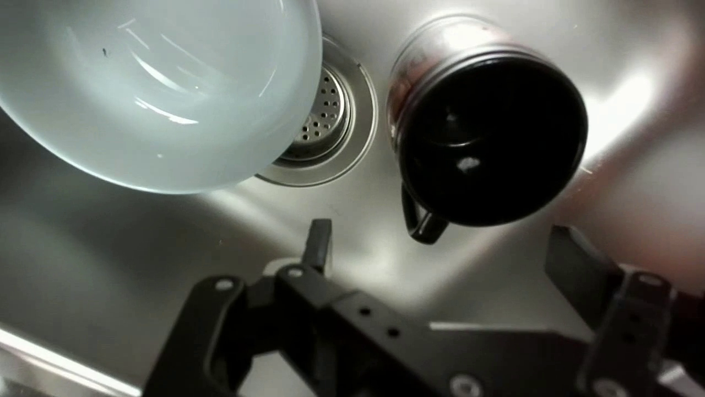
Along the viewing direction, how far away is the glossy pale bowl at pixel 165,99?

about 11.3in

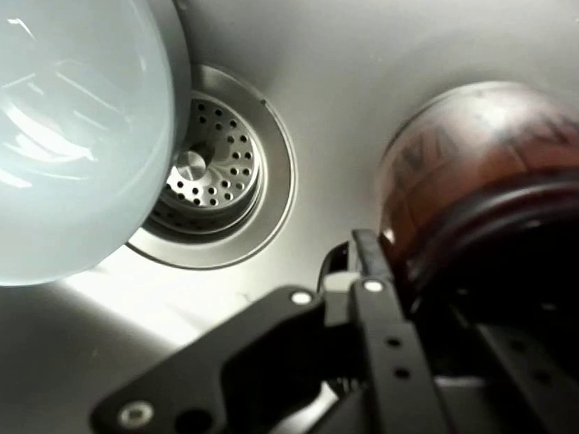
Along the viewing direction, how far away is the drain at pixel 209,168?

about 10.9in

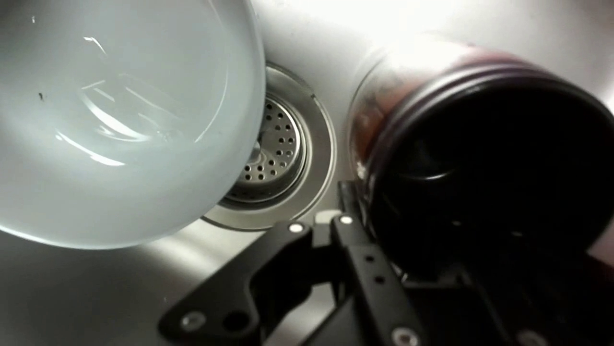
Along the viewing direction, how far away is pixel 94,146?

about 9.2in

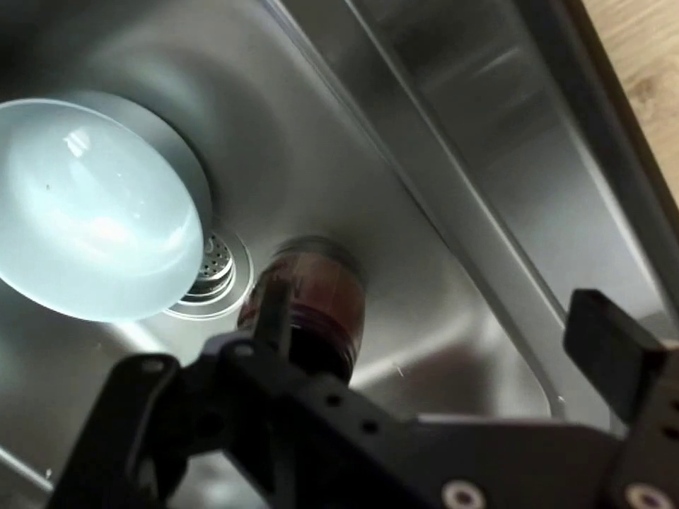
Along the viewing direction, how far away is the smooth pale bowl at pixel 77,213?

about 16.9in

